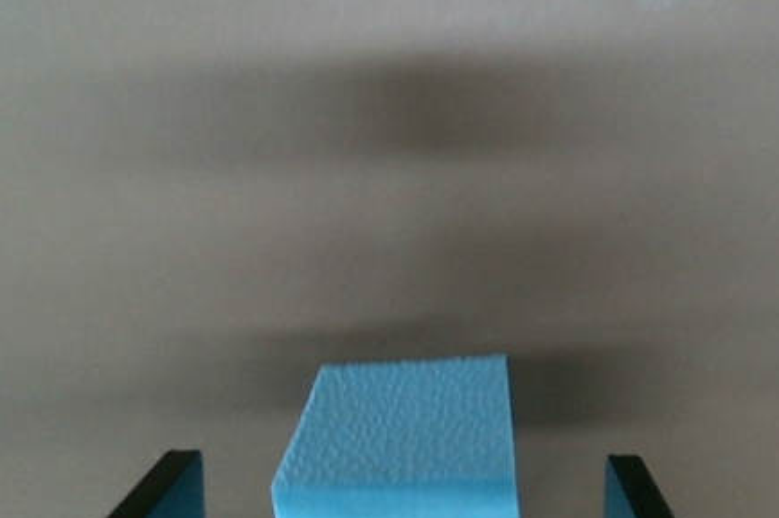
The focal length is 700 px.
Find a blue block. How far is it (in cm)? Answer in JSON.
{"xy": [394, 486], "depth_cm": 14.9}
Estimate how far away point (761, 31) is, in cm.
18.4
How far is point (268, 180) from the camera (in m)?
0.200
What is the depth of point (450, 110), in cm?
19.3
